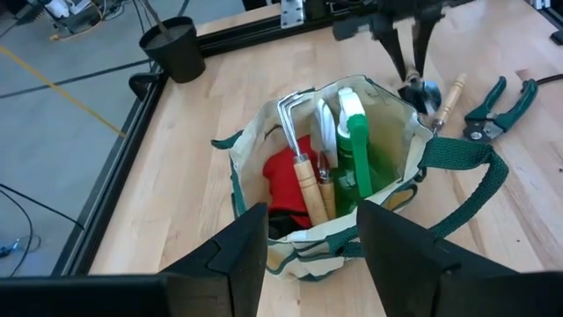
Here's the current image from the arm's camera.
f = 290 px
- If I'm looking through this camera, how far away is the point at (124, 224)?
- 0.430 m
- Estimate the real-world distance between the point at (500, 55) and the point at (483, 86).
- 0.081 m
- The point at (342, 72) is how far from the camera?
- 0.514 m
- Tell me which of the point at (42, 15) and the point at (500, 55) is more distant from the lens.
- the point at (42, 15)
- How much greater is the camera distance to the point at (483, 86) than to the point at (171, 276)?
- 0.376 m
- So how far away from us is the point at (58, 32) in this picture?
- 3.732 m
